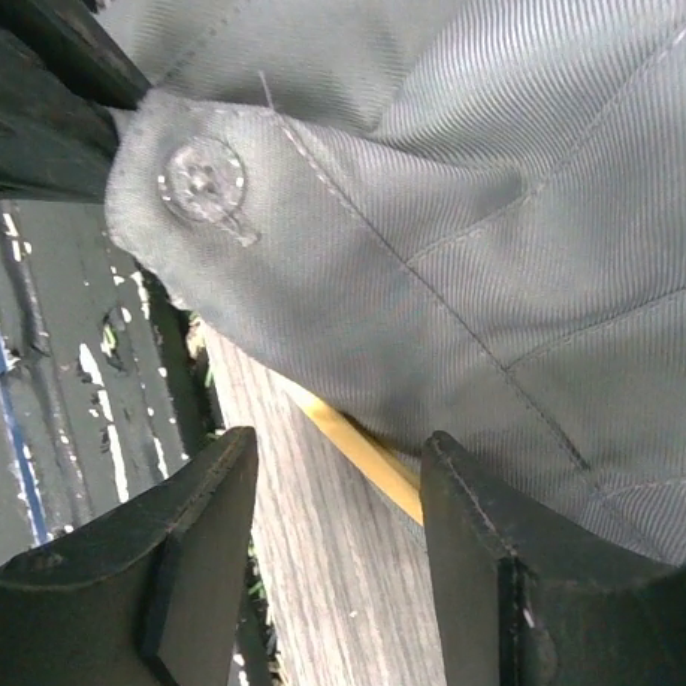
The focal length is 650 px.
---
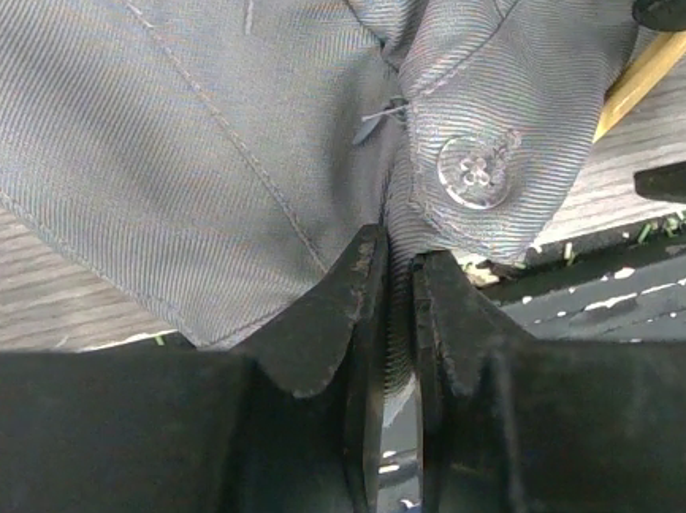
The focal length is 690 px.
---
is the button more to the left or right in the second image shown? right
